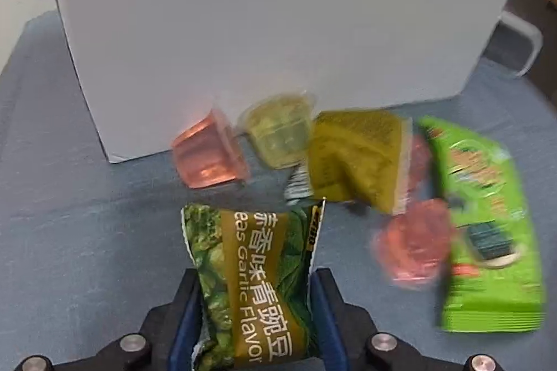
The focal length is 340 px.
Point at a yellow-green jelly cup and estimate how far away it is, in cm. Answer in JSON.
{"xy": [278, 131], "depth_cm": 17.9}
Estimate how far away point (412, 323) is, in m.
0.146
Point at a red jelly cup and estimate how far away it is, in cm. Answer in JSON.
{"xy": [414, 250], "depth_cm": 15.8}
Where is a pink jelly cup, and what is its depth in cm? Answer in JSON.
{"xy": [209, 158], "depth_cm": 16.4}
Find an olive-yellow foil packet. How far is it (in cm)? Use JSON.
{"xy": [356, 161], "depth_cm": 15.7}
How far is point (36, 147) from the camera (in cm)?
18.9
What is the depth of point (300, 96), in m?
0.185
